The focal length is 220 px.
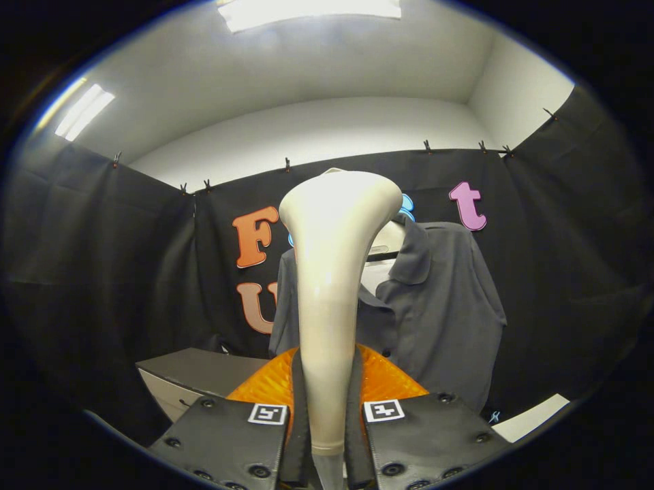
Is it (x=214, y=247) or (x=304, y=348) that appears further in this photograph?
(x=214, y=247)

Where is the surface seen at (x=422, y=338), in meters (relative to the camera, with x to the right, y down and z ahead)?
(0.167, 0.186, 0.322)

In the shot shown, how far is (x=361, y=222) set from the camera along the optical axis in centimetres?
12.7

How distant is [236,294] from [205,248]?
35.9cm

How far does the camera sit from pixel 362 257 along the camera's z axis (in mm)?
125

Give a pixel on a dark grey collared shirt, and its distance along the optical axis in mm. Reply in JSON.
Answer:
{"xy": [435, 320], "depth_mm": 326}

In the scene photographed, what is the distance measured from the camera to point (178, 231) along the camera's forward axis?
1.027m

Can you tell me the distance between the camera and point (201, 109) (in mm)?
1518

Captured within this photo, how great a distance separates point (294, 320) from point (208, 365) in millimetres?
484

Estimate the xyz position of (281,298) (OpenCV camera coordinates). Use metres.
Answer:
(-0.086, 0.117, 0.401)

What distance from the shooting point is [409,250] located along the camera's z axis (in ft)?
1.188

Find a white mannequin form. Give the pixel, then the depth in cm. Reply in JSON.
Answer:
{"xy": [387, 240], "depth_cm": 39.7}

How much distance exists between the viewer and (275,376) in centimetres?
9.0

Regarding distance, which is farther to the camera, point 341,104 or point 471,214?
point 341,104

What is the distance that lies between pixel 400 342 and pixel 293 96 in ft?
7.815

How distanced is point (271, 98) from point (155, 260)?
77.51 inches

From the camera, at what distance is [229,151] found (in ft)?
5.665

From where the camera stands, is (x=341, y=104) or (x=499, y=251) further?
(x=341, y=104)

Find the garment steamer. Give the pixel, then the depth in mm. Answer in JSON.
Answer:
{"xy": [330, 272], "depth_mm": 115}

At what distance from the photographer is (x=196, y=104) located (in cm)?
141.4
